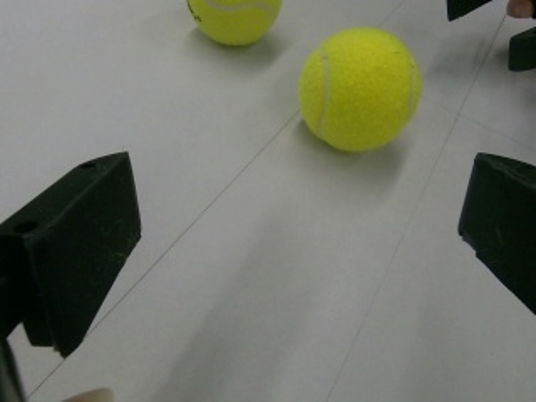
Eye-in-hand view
What's the actual width across the tennis ball located at 360,79? Reply in plain English.
=> For the tennis ball located at 360,79, the width is 62 mm.
Can you tell how far the tennis ball located at 360,79 is from the camera? Reply in plain English.
=> The distance from the camera to the tennis ball located at 360,79 comes out to 174 mm.
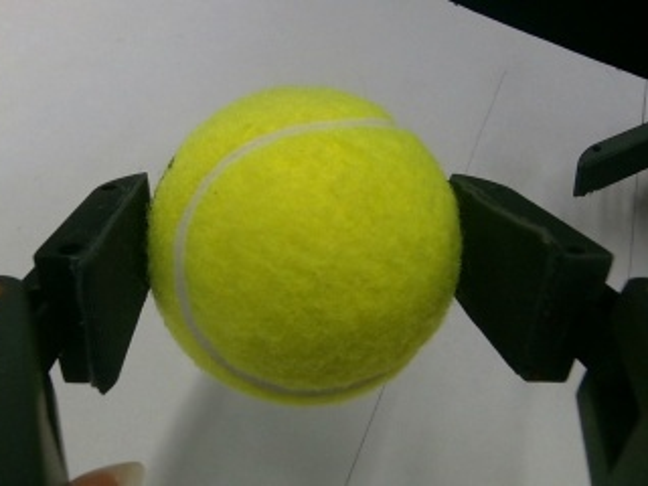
Can you tell how far the tennis ball is from the camera? Reply in plain English.
=> The distance from the camera to the tennis ball comes out to 78 mm.
